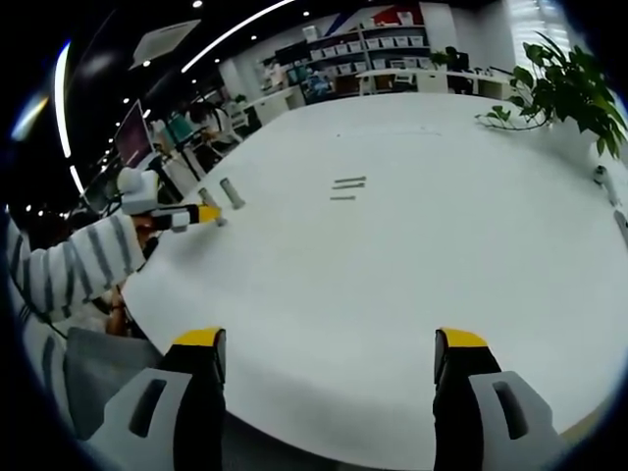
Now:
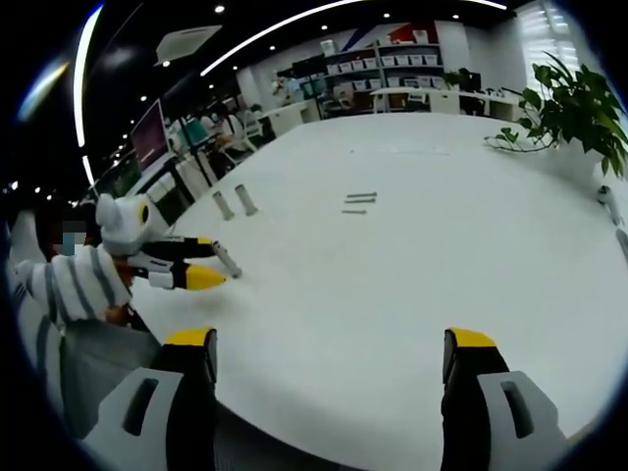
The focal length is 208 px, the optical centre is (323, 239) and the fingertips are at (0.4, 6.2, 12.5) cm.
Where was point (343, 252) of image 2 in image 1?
[333, 242]
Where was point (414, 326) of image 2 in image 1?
[407, 318]
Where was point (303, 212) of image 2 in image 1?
[290, 201]
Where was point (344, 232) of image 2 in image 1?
[333, 220]
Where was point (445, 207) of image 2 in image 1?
[438, 189]
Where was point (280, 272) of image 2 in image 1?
[269, 266]
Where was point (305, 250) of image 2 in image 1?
[294, 242]
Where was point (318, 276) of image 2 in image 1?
[308, 268]
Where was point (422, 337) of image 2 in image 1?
[415, 329]
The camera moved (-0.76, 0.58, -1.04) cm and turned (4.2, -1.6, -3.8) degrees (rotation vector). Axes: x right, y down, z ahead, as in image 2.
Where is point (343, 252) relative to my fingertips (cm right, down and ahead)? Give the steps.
Same point in image 1: (333, 242)
Lens distortion: small
With the camera's turn undone = (333, 242) rotated by (-4.2, 1.6, 3.8) degrees = (338, 258)
Parallax in y = 258 − 252 = 6 px, too small to triangulate
Depth by eye ≈ 26.6 cm
Right of the camera = (x − centre x) × depth ÷ focal length = (343 − 323) × 26.6 ÷ 208 = 2.6 cm
Down from the camera = (y − centre y) × depth ÷ focal length = (252 − 239) × 26.6 ÷ 208 = 1.7 cm
Offset = (right, down, depth) − fingertips = (2.6, 1.7, 26.6) − (0.4, 6.2, 12.5) = (2.2, -4.5, 14.1) cm
Between the fingers? no
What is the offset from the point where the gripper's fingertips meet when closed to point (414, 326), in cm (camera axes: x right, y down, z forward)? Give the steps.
Same point in image 1: (407, 318)
Lens distortion: too large to triangulate
Depth by eye ≈ 17.1 cm
Right of the camera ≈ 8.6 cm
Down from the camera ≈ 8.2 cm
Offset = (right, down, depth) − fingertips = (8.6, 8.2, 17.1) − (0.4, 6.2, 12.5) = (8.2, 2.0, 4.6) cm
Between the fingers? no
